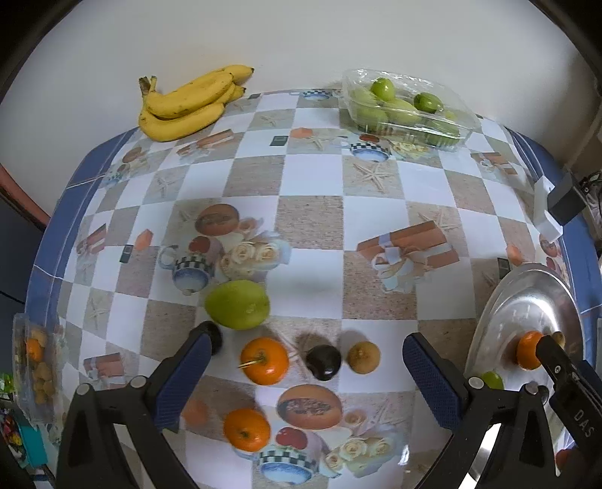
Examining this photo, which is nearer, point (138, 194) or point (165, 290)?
point (165, 290)

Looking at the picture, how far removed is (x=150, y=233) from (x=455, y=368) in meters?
0.30

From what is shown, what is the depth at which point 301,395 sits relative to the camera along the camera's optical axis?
0.16 metres

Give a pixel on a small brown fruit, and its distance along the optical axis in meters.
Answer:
(363, 356), 0.150 meters

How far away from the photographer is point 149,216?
24.0 cm

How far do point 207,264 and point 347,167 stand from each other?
0.586 feet

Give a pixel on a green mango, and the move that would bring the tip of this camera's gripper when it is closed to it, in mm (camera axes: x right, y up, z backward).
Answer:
(237, 305), offset (-48, 6, -30)

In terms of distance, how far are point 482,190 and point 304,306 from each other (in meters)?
0.26

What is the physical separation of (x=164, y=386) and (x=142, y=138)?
1.586 ft

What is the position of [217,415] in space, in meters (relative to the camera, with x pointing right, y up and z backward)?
(-0.075, -0.128, -0.157)

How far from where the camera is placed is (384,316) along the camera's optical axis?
0.18 metres

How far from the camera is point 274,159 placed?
25.1 cm

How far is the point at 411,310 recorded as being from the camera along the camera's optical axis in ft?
0.59

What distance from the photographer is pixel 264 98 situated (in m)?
0.32

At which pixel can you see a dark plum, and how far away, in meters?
(324,362), 0.153 meters

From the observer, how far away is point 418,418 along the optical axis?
0.472 ft

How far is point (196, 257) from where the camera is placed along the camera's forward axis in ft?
0.70

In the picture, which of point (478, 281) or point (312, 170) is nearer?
point (478, 281)

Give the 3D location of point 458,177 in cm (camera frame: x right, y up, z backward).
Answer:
(19.1, 10.9, -22.7)

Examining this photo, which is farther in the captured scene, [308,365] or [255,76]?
[255,76]
